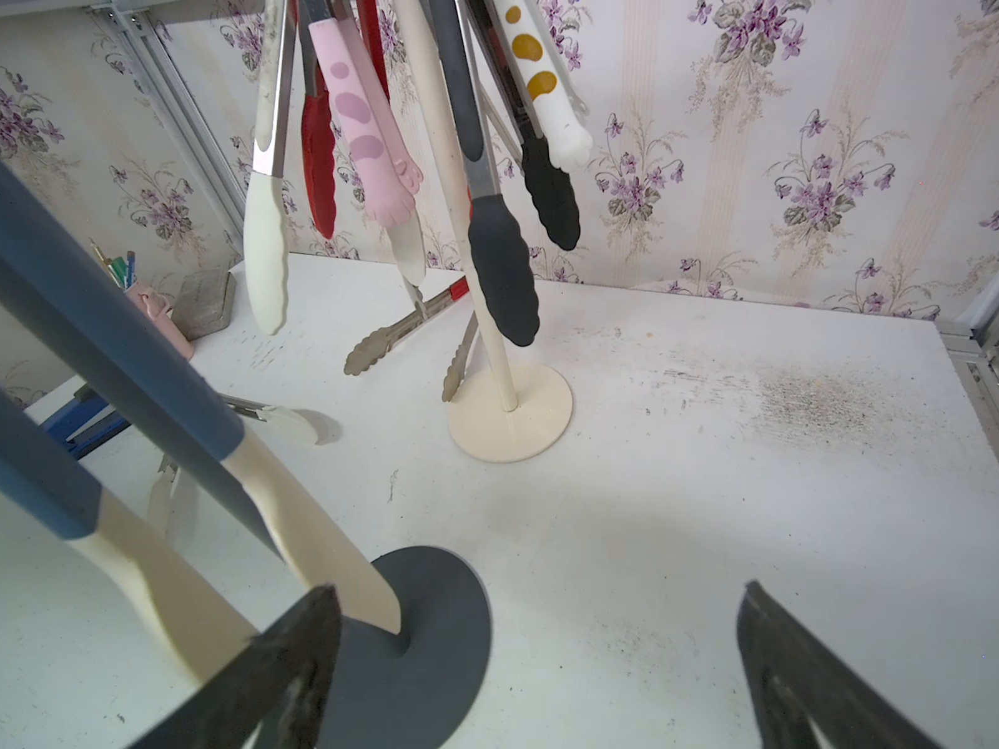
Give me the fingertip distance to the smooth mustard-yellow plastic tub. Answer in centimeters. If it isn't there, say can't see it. can't see it
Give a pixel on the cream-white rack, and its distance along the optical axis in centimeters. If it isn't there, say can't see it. [534, 432], 43.8 centimeters
